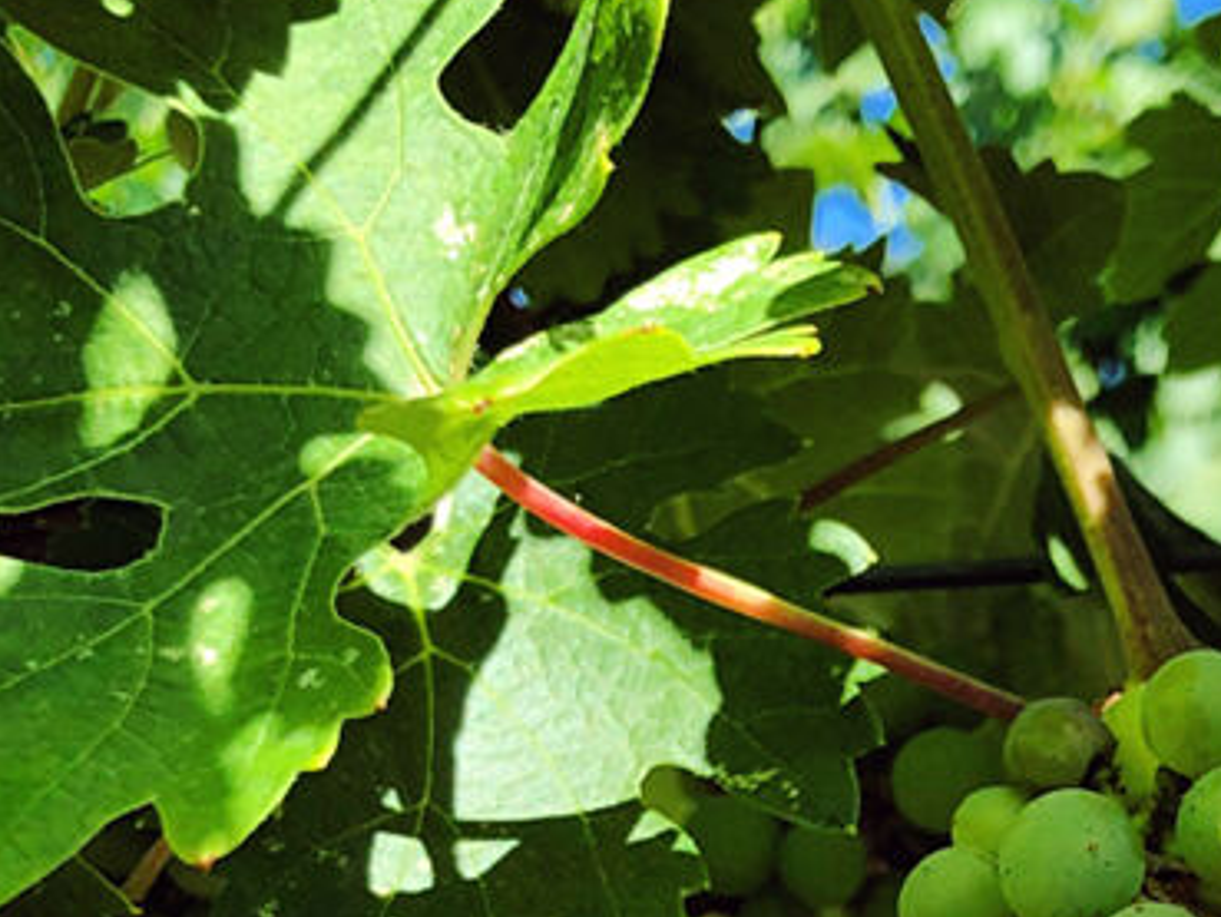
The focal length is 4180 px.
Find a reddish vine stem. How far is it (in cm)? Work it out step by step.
Location: (736, 594)
Edge pixels: (478, 468), (1014, 713)
Apparent span = sqrt((1014 - 478)^2 + (713 - 468)^2) = 589 px
Real span ≈ 4.6 cm
Depth = focal length * real span / apparent span = 4180 * 4.6 / 589 = 32.6 cm
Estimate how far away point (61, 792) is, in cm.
28.0
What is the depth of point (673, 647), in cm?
33.7
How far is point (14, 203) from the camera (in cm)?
30.8
